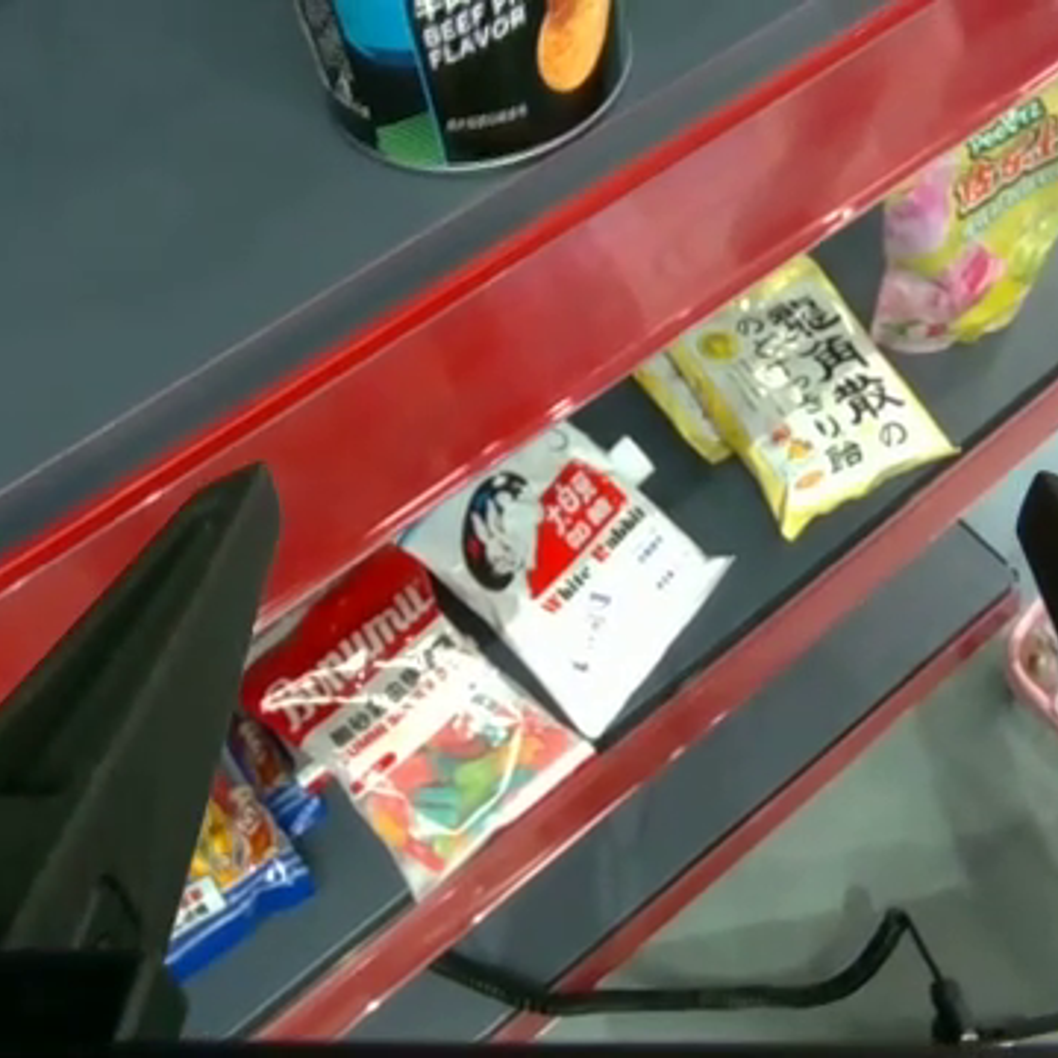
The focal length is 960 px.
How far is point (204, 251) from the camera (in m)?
0.189
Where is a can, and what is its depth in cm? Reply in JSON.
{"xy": [471, 83], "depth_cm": 17.6}
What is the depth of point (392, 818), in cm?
53.9
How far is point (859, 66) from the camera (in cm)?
21.7
